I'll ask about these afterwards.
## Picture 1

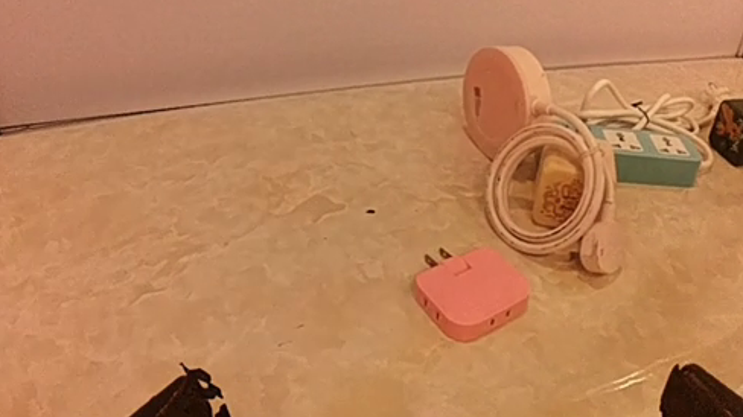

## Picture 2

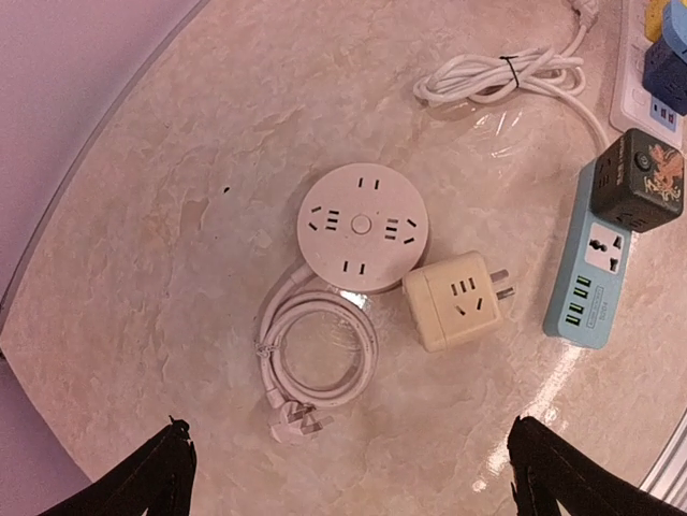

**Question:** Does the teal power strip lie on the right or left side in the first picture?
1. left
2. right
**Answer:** 2

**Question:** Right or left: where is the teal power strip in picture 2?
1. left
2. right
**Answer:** 2

